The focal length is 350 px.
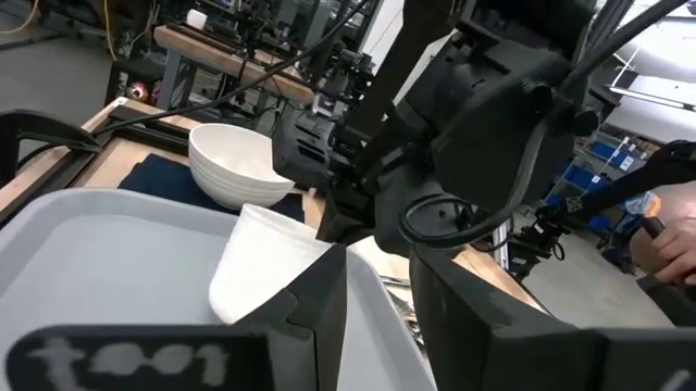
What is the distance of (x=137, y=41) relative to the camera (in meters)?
3.371

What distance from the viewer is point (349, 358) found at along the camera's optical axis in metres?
0.326

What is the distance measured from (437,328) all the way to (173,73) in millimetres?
1865

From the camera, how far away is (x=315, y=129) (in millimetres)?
276

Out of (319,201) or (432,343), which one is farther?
(319,201)

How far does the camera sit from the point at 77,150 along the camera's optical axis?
40.4 cm

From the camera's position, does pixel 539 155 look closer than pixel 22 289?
Yes

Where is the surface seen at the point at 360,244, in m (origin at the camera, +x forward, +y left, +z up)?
(0.543, -0.016, -0.071)

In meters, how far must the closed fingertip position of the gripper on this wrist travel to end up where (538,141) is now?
0.100

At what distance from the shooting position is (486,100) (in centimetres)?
15.4

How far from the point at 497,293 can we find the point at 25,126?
1.619 ft

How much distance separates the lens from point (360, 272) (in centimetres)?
44.5

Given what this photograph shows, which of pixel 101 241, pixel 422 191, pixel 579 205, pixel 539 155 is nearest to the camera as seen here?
pixel 539 155

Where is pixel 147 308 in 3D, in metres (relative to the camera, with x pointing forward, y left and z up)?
(0.279, 0.162, -0.088)

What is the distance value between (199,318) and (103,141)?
31.2 cm

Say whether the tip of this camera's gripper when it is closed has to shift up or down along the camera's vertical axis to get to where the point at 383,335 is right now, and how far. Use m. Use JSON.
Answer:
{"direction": "down", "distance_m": 0.124}

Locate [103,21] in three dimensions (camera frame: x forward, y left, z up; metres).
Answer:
(3.400, 2.407, 1.739)

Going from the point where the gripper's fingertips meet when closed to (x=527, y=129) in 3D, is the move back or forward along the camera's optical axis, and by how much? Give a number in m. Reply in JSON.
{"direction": "forward", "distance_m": 0.049}

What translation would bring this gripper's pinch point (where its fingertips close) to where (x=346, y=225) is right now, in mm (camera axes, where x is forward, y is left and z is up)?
(169, 13, -2)

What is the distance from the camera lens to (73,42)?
3.368 m

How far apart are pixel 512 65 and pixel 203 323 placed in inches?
11.34

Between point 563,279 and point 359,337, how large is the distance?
404.3 centimetres

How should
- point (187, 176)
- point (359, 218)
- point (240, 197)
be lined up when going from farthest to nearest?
point (187, 176)
point (240, 197)
point (359, 218)

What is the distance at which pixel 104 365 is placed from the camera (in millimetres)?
35

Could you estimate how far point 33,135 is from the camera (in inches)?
14.83

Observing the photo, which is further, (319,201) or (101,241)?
(319,201)

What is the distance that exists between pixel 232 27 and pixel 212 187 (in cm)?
186.4
